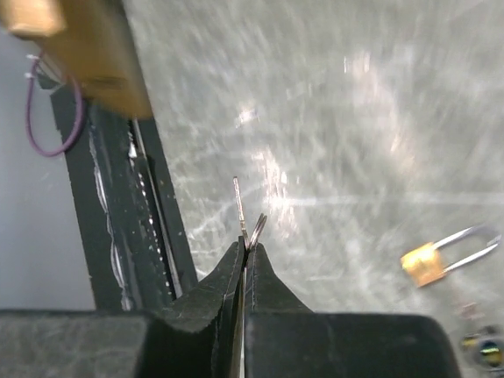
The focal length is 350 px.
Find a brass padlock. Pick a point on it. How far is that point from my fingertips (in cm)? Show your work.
Where the fingertips would meet: pixel (247, 251), depth ≈ 14.9 cm
Brass padlock: pixel (423, 263), depth ≈ 29.5 cm
Forward = object depth - fingertip depth = 29.5 - 14.9 = 14.6 cm
Right of the fingertips ≈ 14.6 cm
Down from the fingertips ≈ 2.9 cm
Distance = √(forward² + right² + down²) = √(14.6² + 14.6² + 2.9²) = 20.9 cm
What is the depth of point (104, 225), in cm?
45.0
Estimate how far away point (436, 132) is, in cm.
31.4
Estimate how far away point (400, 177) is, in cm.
32.1
